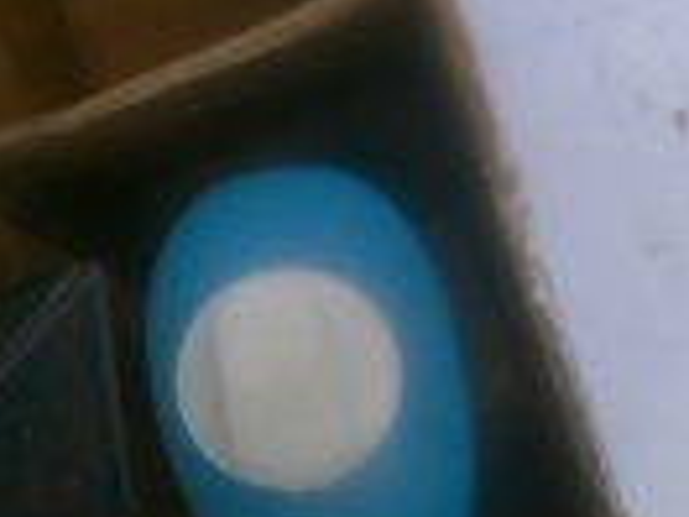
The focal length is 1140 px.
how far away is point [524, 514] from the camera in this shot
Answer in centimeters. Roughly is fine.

37 cm.

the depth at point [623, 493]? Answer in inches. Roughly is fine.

That's 14 in.

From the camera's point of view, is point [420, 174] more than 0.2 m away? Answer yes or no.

Yes

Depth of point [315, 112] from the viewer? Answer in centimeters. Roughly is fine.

36 cm from the camera.

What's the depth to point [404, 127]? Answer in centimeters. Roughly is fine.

Depth: 37 cm.

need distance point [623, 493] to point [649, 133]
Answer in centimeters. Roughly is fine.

About 12 cm apart.

